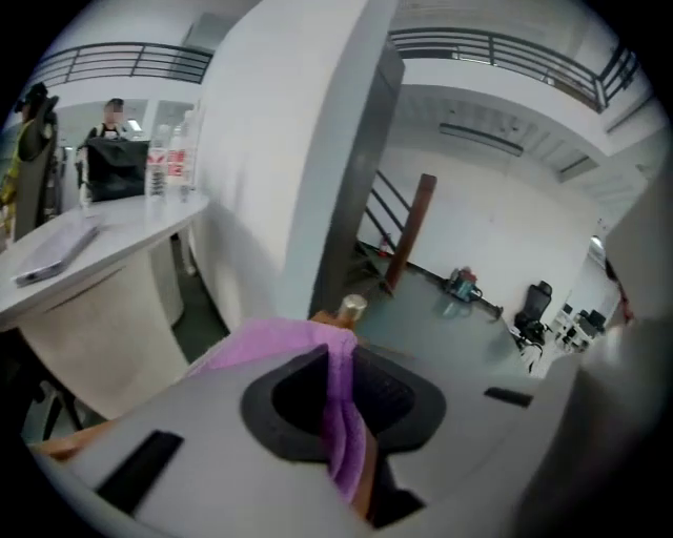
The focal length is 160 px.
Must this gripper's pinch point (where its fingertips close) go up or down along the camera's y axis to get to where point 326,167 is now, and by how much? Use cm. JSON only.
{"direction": "up", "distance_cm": 22.6}

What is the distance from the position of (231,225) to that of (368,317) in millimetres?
1118

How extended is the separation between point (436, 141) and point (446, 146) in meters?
0.178

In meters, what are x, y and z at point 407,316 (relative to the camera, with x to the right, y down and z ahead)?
(0.647, 0.451, 1.355)

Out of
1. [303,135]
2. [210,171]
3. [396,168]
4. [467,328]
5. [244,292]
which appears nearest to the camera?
[303,135]

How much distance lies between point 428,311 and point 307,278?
162.0cm

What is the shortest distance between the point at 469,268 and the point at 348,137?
2716 millimetres

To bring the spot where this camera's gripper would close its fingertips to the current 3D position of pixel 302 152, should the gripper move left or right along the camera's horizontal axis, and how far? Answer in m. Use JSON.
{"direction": "left", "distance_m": 0.063}

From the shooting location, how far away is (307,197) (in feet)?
0.818

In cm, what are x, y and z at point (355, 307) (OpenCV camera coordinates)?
(2.1, 4.4, 17.1)

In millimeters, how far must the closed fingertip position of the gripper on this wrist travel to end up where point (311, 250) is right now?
234

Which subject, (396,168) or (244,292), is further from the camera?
(396,168)

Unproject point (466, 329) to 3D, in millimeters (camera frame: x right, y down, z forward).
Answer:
(1385, 661, 1360)

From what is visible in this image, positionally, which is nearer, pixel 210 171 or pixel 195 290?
pixel 210 171

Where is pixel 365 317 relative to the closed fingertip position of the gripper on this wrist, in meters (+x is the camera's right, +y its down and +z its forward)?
(0.216, 0.343, 1.103)

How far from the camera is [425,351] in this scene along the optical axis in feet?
3.375

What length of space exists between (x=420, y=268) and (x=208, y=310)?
2.807 m

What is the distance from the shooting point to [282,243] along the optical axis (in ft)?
0.913

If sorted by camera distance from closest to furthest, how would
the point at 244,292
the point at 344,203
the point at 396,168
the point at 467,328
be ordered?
the point at 344,203 < the point at 244,292 < the point at 467,328 < the point at 396,168

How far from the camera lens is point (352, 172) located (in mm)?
299

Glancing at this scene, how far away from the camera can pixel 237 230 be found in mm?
400

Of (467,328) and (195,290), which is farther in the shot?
(467,328)

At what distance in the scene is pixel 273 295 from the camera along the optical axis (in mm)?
331

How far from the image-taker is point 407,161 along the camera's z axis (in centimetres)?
223.2

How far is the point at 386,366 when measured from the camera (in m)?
0.073

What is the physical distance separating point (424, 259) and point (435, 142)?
1.952 meters

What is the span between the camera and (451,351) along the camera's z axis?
106.3 centimetres
